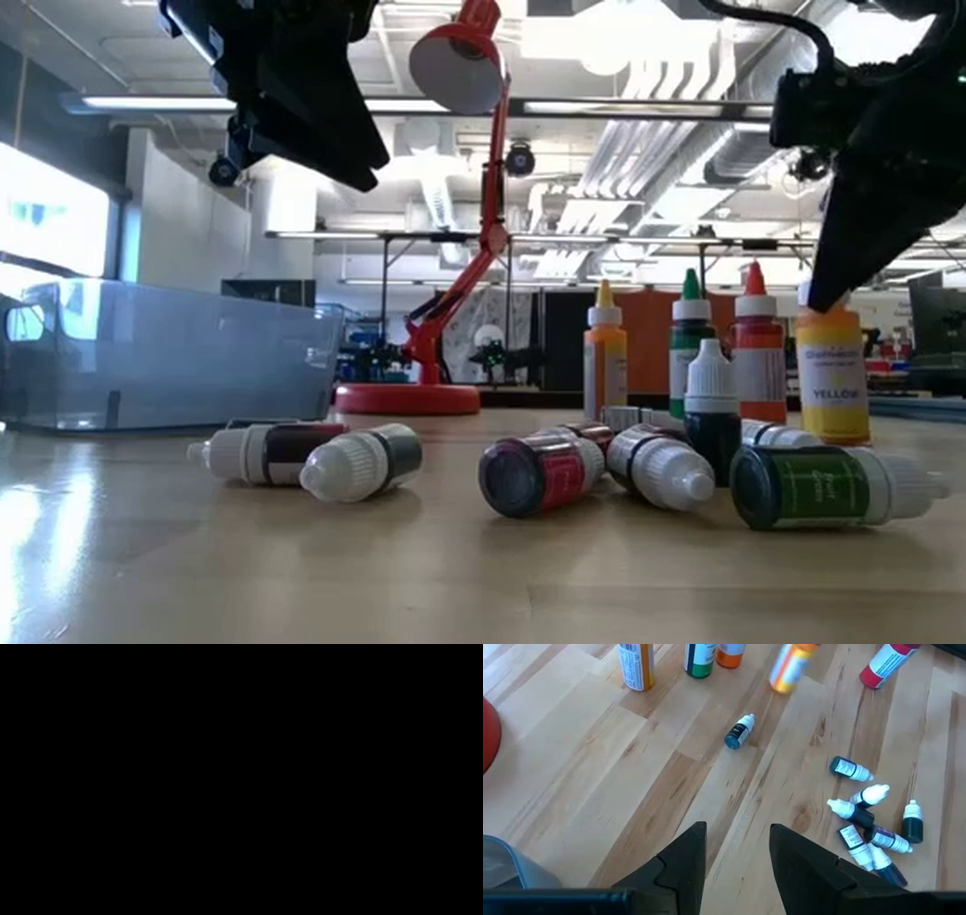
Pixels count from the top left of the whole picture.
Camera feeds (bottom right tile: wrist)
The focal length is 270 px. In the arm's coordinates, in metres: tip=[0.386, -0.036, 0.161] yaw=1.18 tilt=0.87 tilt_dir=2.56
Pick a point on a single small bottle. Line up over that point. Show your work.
Single small bottle: at (739, 731)
Going straight down, the gripper lands at: (695, 890)
Offset right in the picture ≈ 0.037 m
Offset up in the picture ≈ 0.158 m
Picture right, in the arm's axes = (cos(yaw), sin(yaw)) = (cos(1.18), sin(1.18)) = (0.381, 0.925)
Picture up, in the arm's axes = (-sin(yaw), cos(yaw)) = (-0.925, 0.381)
Move = offset right × picture right + offset up × picture up = 0.037 × (0.381, 0.925) + 0.158 × (-0.925, 0.381) = (-0.132, 0.094) m
Target = tip + move = (0.386, -0.036) + (-0.132, 0.094) = (0.254, 0.058) m
Length of the move = √((-0.132)² + 0.094²) = 0.162 m
Lined up before the move (within 0.02 m)? 0.162 ≥ 0.02, so no
